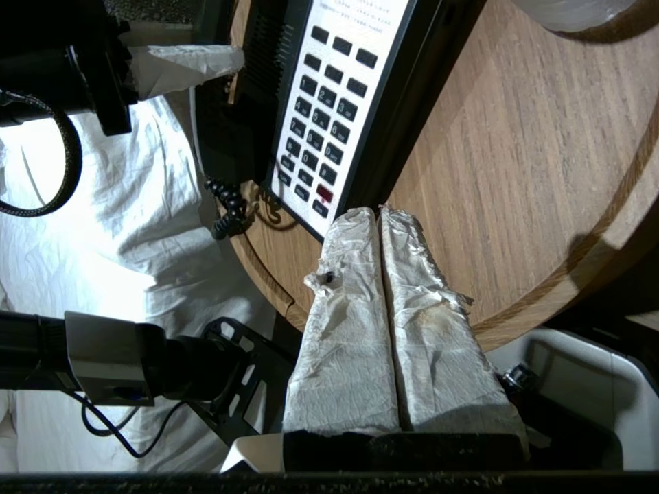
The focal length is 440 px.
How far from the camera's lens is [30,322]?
0.462 meters

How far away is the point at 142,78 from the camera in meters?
0.274

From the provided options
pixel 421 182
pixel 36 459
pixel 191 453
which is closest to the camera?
pixel 421 182

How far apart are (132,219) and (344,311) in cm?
57.0

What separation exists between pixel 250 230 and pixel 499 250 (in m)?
0.252

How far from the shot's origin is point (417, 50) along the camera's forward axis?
0.255 metres

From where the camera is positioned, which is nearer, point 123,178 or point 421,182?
point 421,182

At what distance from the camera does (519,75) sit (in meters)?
0.250

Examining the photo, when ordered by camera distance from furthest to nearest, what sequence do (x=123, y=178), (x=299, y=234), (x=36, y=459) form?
(x=36, y=459)
(x=123, y=178)
(x=299, y=234)

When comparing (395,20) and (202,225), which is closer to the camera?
(395,20)

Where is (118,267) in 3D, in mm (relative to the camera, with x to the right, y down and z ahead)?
(-322, 31, 675)

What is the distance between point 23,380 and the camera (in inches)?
17.90

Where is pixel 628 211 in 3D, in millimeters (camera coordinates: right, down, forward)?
(146, -17, 212)

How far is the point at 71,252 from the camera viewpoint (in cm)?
81.2

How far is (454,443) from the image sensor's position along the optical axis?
0.207ft

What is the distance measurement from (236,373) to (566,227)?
506 mm

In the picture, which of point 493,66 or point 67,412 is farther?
point 67,412

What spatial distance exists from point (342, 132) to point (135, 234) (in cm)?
41.2

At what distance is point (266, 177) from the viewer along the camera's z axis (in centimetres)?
36.8

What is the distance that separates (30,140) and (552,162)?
64.3cm

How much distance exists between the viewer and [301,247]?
15.10 inches

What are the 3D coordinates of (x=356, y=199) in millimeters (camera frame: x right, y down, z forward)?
(18, -33, 309)

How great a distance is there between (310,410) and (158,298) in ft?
2.140
